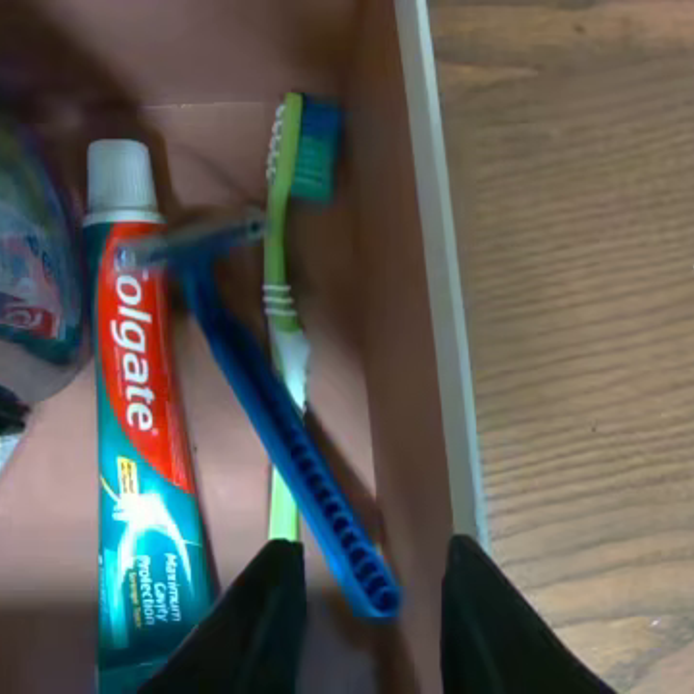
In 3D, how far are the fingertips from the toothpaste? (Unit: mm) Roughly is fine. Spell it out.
Eighty-eight millimetres
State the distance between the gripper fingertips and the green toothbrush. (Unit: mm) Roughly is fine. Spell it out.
One hundred thirty-four millimetres
